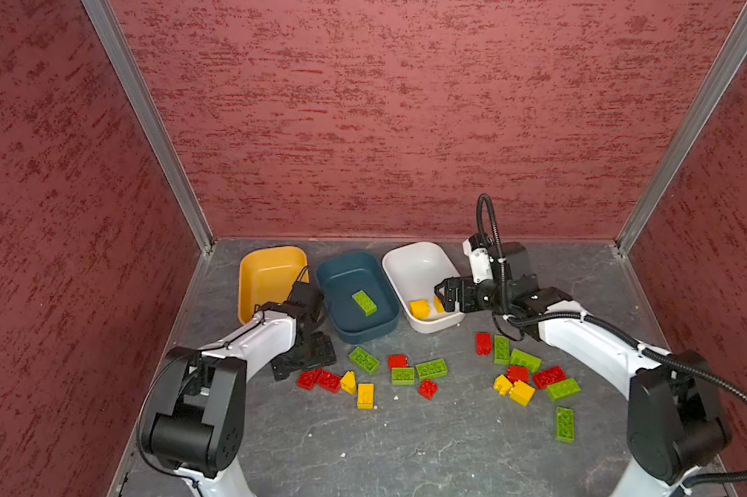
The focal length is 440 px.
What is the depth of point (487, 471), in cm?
84.3
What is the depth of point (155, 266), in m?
1.026
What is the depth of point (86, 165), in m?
0.796
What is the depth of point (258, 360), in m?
0.599
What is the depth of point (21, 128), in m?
0.655
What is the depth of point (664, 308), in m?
1.113
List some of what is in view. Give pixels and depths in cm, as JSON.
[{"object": "yellow upright brick", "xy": [365, 392], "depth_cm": 94.0}, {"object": "green brick near left base", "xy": [368, 308], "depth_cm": 107.3}, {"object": "yellow brick", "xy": [419, 309], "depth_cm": 105.6}, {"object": "green brick", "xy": [437, 368], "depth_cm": 96.5}, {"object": "green tilted brick", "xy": [359, 355], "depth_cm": 98.5}, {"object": "red brick left cluster", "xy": [329, 383], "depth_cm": 94.6}]
